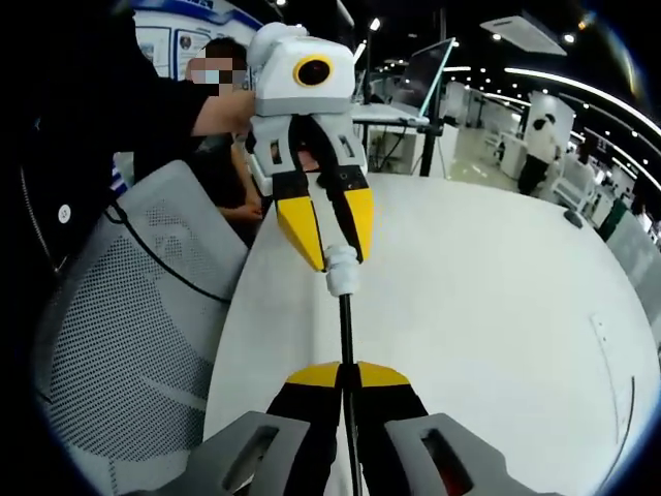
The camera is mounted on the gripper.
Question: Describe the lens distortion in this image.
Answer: The view has strong fisheye distortion, with curved edges and dark corners.

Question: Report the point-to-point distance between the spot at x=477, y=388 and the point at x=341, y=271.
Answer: About 18.2 centimeters

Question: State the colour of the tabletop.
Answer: The tabletop is white.

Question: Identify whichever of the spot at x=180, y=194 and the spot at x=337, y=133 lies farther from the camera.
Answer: The spot at x=180, y=194

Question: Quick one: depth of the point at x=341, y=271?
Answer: About 12.5 centimeters

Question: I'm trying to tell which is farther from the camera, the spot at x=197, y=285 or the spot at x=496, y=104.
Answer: The spot at x=496, y=104

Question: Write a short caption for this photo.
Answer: Two grippers handling a cable

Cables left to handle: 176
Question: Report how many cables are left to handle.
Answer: There are 176 cables left to handle.

